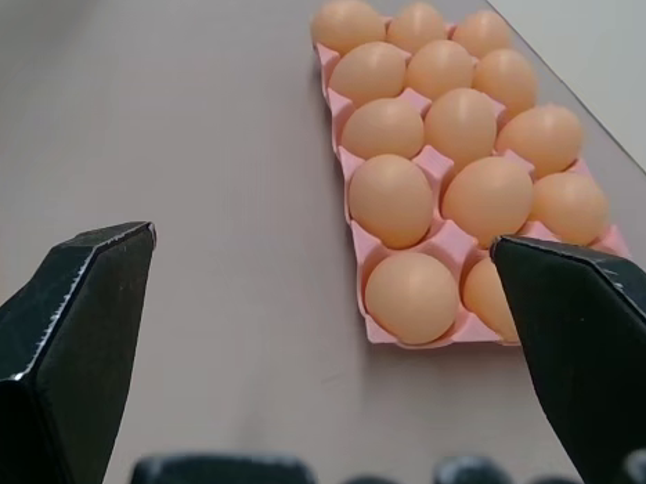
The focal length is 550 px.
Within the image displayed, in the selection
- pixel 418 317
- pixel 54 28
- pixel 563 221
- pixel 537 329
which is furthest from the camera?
pixel 54 28

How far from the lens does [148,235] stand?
9.9cm

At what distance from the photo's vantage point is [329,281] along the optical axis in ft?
0.874

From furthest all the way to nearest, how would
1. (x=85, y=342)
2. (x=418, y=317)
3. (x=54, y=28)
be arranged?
1. (x=54, y=28)
2. (x=418, y=317)
3. (x=85, y=342)

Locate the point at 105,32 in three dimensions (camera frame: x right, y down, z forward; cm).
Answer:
(-14.6, -14.2, 35.1)

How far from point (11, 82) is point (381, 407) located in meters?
0.278

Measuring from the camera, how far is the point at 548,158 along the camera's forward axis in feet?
0.931

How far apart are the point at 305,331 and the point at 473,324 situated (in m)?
0.072

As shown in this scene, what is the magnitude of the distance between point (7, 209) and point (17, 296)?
22.7 cm

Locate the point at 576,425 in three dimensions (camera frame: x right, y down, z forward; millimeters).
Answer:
(35, 26, 79)

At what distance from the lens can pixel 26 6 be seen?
356 millimetres

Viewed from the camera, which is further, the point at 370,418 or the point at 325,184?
the point at 325,184

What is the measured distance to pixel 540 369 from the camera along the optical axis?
0.089 meters

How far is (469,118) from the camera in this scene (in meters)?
0.275

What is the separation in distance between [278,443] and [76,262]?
16.1 centimetres

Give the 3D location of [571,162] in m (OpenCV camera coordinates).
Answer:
(0.134, -0.043, 0.299)

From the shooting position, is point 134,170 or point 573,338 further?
point 134,170

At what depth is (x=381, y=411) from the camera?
0.759 ft

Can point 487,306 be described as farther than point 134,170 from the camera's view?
No

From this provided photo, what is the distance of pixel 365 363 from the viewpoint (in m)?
0.244

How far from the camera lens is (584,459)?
0.255 feet

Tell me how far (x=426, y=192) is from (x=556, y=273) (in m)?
0.172
